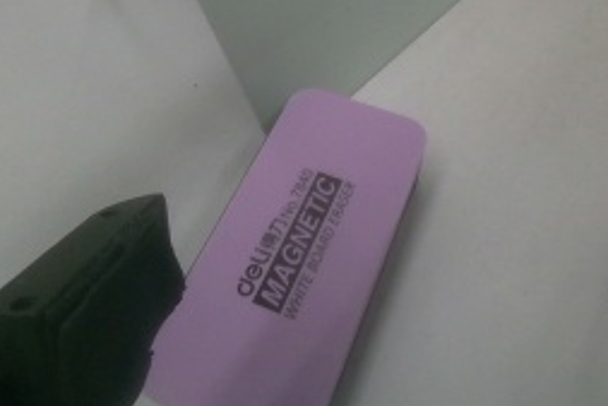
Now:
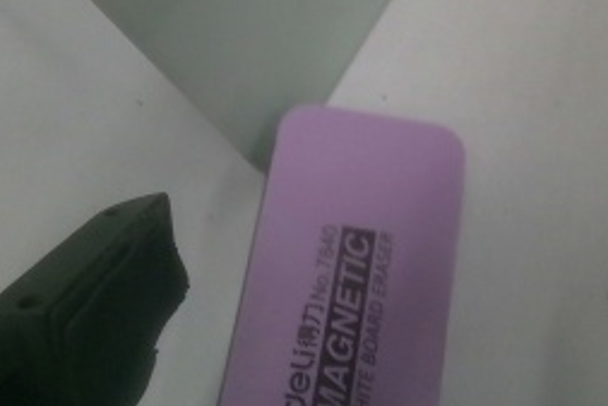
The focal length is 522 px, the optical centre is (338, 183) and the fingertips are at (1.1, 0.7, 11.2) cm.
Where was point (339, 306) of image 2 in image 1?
[300, 225]
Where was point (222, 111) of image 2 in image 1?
[256, 84]
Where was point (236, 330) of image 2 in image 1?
[216, 228]
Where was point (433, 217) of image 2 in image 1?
[390, 178]
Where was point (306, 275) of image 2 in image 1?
[280, 199]
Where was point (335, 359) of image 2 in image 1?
[286, 261]
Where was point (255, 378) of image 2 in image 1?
[220, 262]
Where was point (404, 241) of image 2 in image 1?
[363, 191]
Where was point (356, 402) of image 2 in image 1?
[294, 295]
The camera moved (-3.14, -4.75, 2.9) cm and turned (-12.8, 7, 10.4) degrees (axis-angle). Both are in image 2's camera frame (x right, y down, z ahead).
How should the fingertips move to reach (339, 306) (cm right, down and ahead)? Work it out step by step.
Same point in image 1: (300, 225)
Lens distortion: small
With the camera's turn undone = (300, 225) rotated by (12.8, -7, -10.4) degrees = (232, 120)
Shift in y = 120 - 306 = -186 px
Pixels from centre = 120 - 183 = -63 px
Depth = (focal length * move down - pixels from centre * move ahead) / shift = (522 * (-4.75) - (-63) * 2.9) / (-186) = (-2479.5 - (-182.7)) / (-186) = -2296.8 / (-186) = 12.3 cm
Right of the camera = (x - centre x) * depth / focal length = (339 - 338) * 12.3 / 522 = 0.0 cm
Down from the camera = (y - centre y) * depth / focal length = (306 - 183) * 12.3 / 522 = 2.9 cm
From the fingertips = (right, down, depth) - fingertips = (0.0, 2.9, 12.3) - (1.1, 0.7, 11.2) = (-1.1, 2.2, 1.1) cm
Would the fingertips close on that exact spot? no
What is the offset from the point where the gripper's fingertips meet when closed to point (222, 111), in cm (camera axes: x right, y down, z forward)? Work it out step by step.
Same point in image 1: (256, 84)
Lens distortion: small
With the camera's turn undone = (256, 84) rotated by (12.8, -7, -10.4) degrees = (151, -24)
Shift in y = -24 - 111 = -135 px
Pixels from centre = -24 - 183 = -207 px
Depth = (focal length * move down - pixels from centre * move ahead) / shift = (522 * (-4.75) - (-207) * 2.9) / (-135) = (-2479.5 - (-600.3)) / (-135) = -1879.2 / (-135) = 13.9 cm
Right of the camera = (x - centre x) * depth / focal length = (222 - 338) * 13.9 / 522 = -3.1 cm
Down from the camera = (y - centre y) * depth / focal length = (111 - 183) * 13.9 / 522 = -1.9 cm
From the fingertips = (right, down, depth) - fingertips = (-3.1, -1.9, 13.9) - (1.1, 0.7, 11.2) = (-4.2, -2.6, 2.7) cm
Would the fingertips close on that exact spot? no
